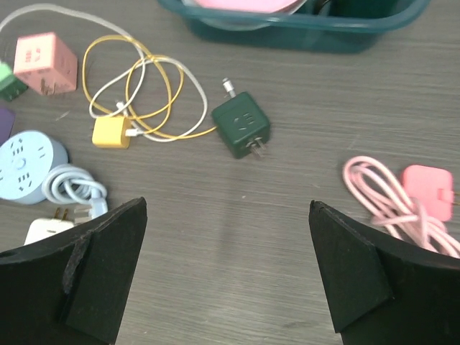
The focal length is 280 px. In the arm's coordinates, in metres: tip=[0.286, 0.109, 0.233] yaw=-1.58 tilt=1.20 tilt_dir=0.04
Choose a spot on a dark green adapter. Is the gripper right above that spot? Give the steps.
Dark green adapter: at (241, 122)
Where the gripper would land: (248, 241)
Gap right in the picture: about -0.003 m
Gap up in the picture: about 0.134 m
Picture right, in the arm's axes = (cos(yaw), sin(yaw)) = (cos(-1.58), sin(-1.58)) = (-0.009, -1.000)
Picture up, in the arm's axes = (-sin(yaw), cos(yaw)) = (1.000, -0.009)
Move = gap right * picture right + gap up * picture up = -0.003 * (-0.009, -1.000) + 0.134 * (1.000, -0.009) = (0.134, 0.002) m
Goal = tip + move = (0.286, 0.109) + (0.134, 0.002) = (0.420, 0.111) m
Length of the move = sqrt(0.134^2 + 0.002^2) = 0.134 m
Lined up (within 0.02 m)? 0.134 >= 0.02, so no
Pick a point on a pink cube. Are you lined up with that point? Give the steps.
Pink cube: at (45, 64)
Where the gripper would land: (248, 241)
Gap right in the picture: about -0.277 m
Gap up in the picture: about 0.233 m
Picture right, in the arm's axes = (cos(yaw), sin(yaw)) = (cos(-1.58), sin(-1.58)) = (-0.009, -1.000)
Picture up, in the arm's axes = (-sin(yaw), cos(yaw)) = (1.000, -0.009)
Move = gap right * picture right + gap up * picture up = -0.277 * (-0.009, -1.000) + 0.233 * (1.000, -0.009) = (0.235, 0.275) m
Goal = tip + move = (0.286, 0.109) + (0.235, 0.275) = (0.521, 0.384) m
Length of the move = sqrt(0.235^2 + 0.275^2) = 0.362 m
Lined up (within 0.02 m)? 0.362 >= 0.02, so no
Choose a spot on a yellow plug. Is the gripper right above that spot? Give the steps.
Yellow plug: at (109, 133)
Where the gripper would land: (248, 241)
Gap right in the picture: about -0.187 m
Gap up in the picture: about 0.140 m
Picture right, in the arm's axes = (cos(yaw), sin(yaw)) = (cos(-1.58), sin(-1.58)) = (-0.009, -1.000)
Picture up, in the arm's axes = (-sin(yaw), cos(yaw)) = (1.000, -0.009)
Move = gap right * picture right + gap up * picture up = -0.187 * (-0.009, -1.000) + 0.140 * (1.000, -0.009) = (0.142, 0.186) m
Goal = tip + move = (0.286, 0.109) + (0.142, 0.186) = (0.428, 0.295) m
Length of the move = sqrt(0.142^2 + 0.186^2) = 0.234 m
Lined up (within 0.02 m)? 0.234 >= 0.02, so no
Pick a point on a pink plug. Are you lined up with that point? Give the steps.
Pink plug: at (425, 183)
Where the gripper would land: (248, 241)
Gap right in the picture: about 0.215 m
Gap up in the picture: about 0.066 m
Picture right, in the arm's axes = (cos(yaw), sin(yaw)) = (cos(-1.58), sin(-1.58)) = (-0.009, -1.000)
Picture up, in the arm's axes = (-sin(yaw), cos(yaw)) = (1.000, -0.009)
Move = gap right * picture right + gap up * picture up = 0.215 * (-0.009, -1.000) + 0.066 * (1.000, -0.009) = (0.064, -0.216) m
Goal = tip + move = (0.286, 0.109) + (0.064, -0.216) = (0.350, -0.107) m
Length of the move = sqrt(0.064^2 + (-0.216)^2) = 0.225 m
Lined up (within 0.02 m)? 0.225 >= 0.02, so no
